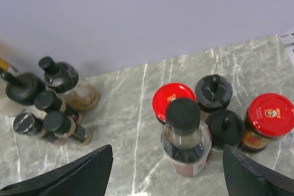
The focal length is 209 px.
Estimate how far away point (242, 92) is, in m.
0.46
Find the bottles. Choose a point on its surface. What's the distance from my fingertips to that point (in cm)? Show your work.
Where the fingertips would meet: at (166, 150), depth ~ 14.9 cm
Bottles: at (182, 138), depth ~ 20.5 cm
Ahead = object depth - fingertip depth = 20.5 - 14.9 = 5.6 cm
Right of the fingertips ~ 1.5 cm
Down from the fingertips ~ -0.5 cm
Total distance = sqrt(ahead**2 + right**2 + down**2) = sqrt(5.6**2 + 1.5**2 + (-0.5)**2) = 5.8 cm
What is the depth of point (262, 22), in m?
0.46
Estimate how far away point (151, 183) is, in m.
0.41
